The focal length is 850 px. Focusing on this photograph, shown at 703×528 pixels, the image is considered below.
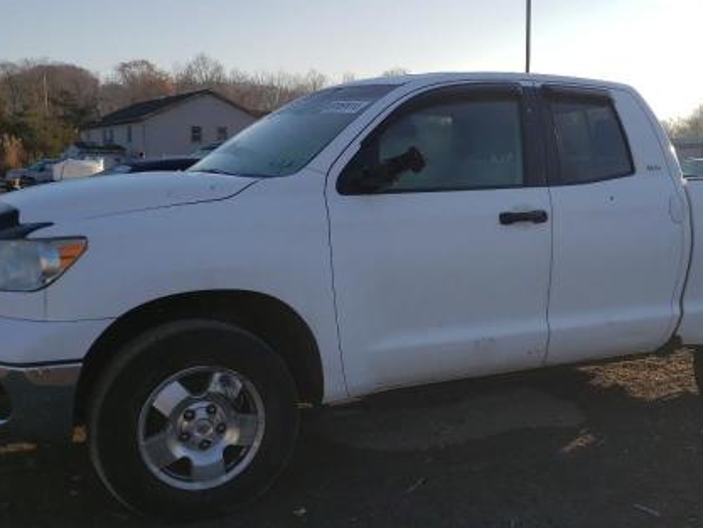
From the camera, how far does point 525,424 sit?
16.9 feet

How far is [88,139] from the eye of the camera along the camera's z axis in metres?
78.4

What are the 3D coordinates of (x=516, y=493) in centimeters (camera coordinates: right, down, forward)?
(81, 112, 406)

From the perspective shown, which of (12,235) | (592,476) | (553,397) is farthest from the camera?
(553,397)

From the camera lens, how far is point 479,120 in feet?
14.6

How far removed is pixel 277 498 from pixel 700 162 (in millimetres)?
14289

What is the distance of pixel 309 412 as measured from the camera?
5.50m

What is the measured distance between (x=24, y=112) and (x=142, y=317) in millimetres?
81556

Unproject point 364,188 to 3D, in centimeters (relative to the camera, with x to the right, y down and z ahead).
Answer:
(7, -35, 401)

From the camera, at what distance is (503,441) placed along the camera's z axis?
191 inches

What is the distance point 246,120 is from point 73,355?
221 ft

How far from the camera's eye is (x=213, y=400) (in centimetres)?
376

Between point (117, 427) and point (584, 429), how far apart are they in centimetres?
281

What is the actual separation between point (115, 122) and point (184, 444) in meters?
70.3

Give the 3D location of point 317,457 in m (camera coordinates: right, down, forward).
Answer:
(-0.18, 1.06, 4.64)

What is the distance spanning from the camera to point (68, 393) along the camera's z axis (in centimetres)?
354

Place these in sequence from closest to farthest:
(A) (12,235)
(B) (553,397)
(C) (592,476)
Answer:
(A) (12,235)
(C) (592,476)
(B) (553,397)

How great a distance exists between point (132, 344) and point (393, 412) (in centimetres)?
227

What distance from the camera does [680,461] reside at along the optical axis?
4.48 metres

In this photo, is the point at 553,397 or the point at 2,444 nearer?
the point at 2,444

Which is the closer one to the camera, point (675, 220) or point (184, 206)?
point (184, 206)

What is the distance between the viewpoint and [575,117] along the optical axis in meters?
4.75

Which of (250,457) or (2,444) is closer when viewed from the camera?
(250,457)
